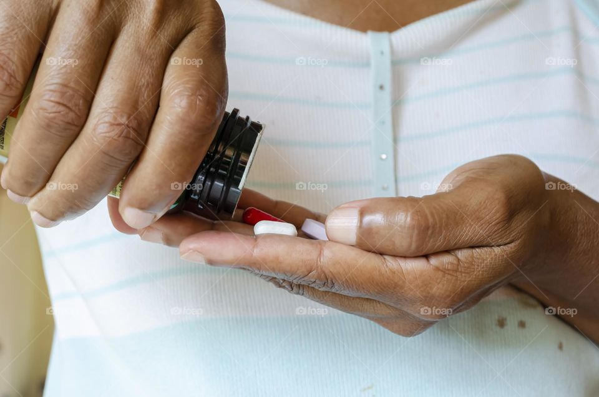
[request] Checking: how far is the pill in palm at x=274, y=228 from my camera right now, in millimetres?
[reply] 281 millimetres.
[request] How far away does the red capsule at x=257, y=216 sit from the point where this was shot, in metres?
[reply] Somewhere near 0.300 metres.
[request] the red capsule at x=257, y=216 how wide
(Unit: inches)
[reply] The red capsule at x=257, y=216: about 0.2 inches.
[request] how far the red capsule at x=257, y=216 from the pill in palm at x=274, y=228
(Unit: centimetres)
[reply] I get 2.1 centimetres.
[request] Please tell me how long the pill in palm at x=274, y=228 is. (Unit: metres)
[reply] Around 0.016 metres long.
